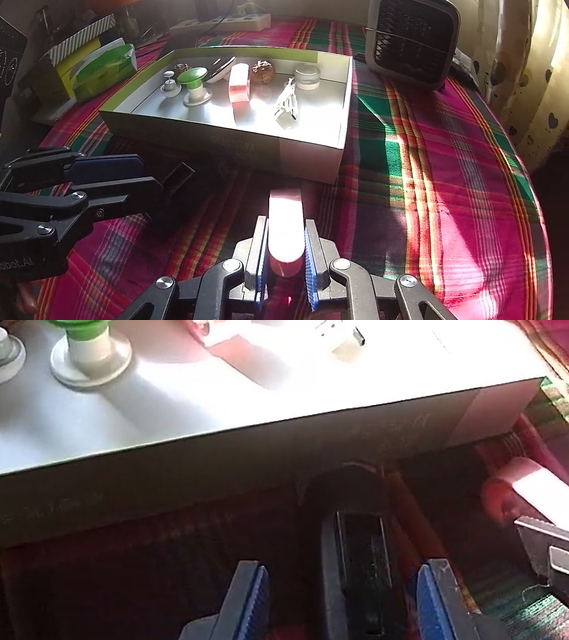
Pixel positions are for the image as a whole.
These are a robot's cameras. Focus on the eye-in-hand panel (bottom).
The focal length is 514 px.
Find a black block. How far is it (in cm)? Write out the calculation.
Pixel: (355, 569)
Edges: (316, 571), (394, 567)
Size in pixels = sqrt((394 - 316)^2 + (571 - 567)^2) = 78 px
Real size: about 2.1 cm
Depth = focal length * real size / size in pixels = 514 * 2.1 / 78 = 13.8 cm
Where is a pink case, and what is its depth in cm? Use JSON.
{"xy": [543, 498], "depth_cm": 16.6}
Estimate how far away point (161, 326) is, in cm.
20.3
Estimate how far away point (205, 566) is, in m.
0.146
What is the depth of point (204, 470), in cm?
14.1
